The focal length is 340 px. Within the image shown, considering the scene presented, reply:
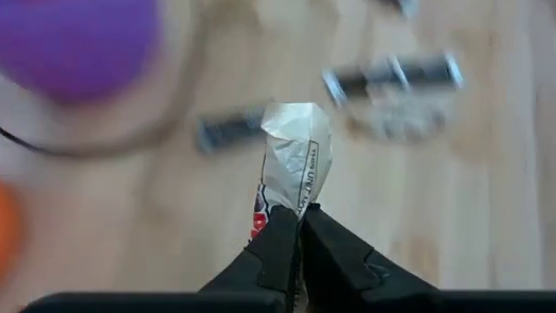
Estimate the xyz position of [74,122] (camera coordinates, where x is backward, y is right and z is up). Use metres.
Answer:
(-0.300, -0.182, 0.030)

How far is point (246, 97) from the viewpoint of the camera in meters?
0.33

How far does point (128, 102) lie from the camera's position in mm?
313

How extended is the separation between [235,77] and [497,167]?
26.7 centimetres

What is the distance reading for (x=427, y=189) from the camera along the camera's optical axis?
0.32m

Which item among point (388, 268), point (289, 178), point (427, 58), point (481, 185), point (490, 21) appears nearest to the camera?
point (388, 268)

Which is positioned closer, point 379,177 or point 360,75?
point 379,177

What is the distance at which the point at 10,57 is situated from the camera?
0.22 m

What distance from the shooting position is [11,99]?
301 millimetres

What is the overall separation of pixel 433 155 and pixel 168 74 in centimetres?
26.6

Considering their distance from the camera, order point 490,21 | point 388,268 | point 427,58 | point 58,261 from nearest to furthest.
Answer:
point 388,268
point 58,261
point 427,58
point 490,21

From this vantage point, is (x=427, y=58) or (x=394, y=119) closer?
(x=394, y=119)

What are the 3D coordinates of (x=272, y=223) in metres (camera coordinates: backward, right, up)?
(-0.091, -0.001, -0.018)

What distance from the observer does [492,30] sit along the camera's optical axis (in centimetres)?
40.3

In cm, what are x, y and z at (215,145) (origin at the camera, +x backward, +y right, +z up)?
(-29.8, -5.5, 0.9)

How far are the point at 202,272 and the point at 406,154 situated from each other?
211 mm

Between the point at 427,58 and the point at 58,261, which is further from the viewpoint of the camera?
the point at 427,58

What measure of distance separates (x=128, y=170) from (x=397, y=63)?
11.35 inches

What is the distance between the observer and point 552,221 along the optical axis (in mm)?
319

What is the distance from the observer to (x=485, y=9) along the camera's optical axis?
41.5 cm

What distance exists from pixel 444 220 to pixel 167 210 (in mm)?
240

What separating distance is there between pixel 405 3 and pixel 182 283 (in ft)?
1.25

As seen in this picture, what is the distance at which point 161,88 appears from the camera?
1.060 feet
